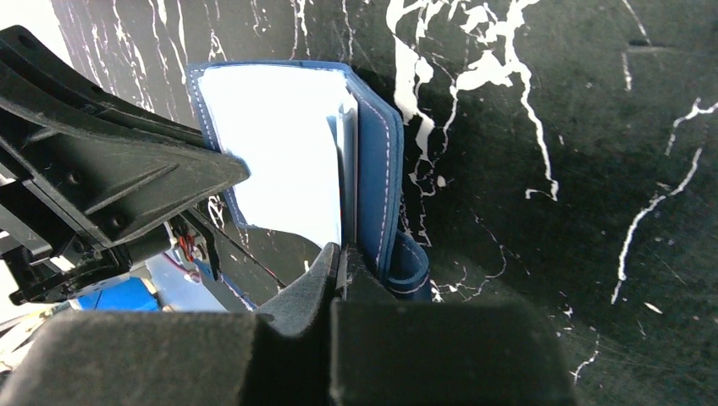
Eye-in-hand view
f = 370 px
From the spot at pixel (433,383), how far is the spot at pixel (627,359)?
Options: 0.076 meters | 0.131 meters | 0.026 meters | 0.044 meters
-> 0.131 meters
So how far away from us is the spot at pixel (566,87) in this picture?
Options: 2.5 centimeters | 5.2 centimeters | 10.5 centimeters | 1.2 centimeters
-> 10.5 centimeters
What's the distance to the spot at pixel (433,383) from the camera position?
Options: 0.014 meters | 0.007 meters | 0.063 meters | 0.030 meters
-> 0.030 meters
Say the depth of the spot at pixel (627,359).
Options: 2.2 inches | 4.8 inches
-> 4.8 inches
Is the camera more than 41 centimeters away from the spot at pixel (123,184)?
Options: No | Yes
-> No
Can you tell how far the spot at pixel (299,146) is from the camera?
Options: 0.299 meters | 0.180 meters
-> 0.180 meters
